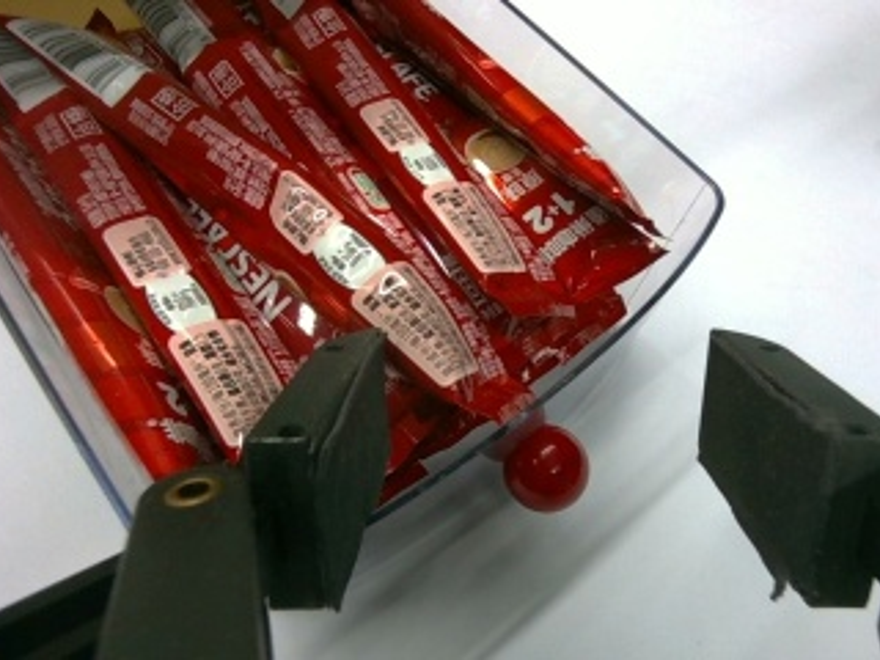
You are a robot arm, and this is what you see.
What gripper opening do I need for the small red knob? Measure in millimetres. 17
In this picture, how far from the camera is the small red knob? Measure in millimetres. 115
